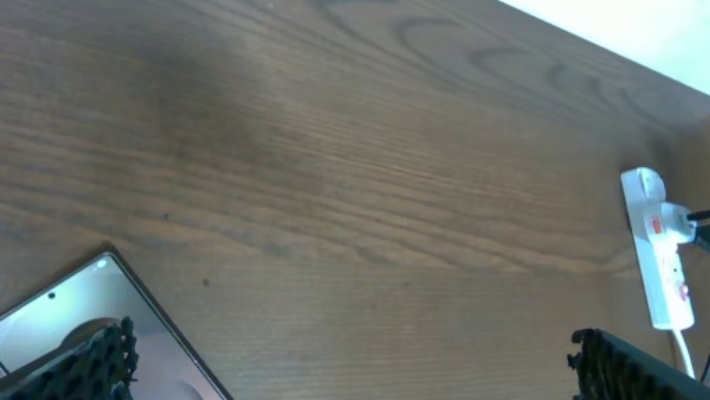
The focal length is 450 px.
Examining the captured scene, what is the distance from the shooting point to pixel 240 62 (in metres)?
0.376

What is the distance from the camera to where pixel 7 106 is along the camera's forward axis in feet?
0.950

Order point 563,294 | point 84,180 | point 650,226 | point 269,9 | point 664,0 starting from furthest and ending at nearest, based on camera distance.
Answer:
point 664,0
point 650,226
point 563,294
point 269,9
point 84,180

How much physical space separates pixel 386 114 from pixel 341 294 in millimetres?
178

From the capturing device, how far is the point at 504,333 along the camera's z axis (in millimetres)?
434

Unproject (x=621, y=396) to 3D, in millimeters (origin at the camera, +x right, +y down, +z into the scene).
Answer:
(49, 36, 81)

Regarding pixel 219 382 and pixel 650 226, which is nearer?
pixel 219 382

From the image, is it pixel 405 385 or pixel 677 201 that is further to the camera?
pixel 677 201

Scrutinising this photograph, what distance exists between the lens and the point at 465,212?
45.1 centimetres

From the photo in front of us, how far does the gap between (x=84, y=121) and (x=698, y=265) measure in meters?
0.776

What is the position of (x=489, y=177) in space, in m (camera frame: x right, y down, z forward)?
(0.144, -0.024, 0.481)

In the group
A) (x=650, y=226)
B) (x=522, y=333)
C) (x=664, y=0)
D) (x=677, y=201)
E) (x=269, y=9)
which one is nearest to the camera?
(x=269, y=9)

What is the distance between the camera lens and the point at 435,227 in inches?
16.83

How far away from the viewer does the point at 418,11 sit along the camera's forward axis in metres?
0.500

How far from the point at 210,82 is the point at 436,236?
0.239m

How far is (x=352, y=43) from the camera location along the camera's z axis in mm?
441

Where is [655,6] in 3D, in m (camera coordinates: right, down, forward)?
(0.410, -0.265, 0.599)

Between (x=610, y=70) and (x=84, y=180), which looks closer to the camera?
(x=84, y=180)

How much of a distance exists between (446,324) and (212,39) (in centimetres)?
31.5

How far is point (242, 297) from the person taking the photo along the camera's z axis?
12.87 inches

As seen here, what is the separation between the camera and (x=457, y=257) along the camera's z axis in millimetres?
431

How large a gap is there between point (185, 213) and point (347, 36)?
0.234m

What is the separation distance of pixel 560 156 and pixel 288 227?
37.0cm
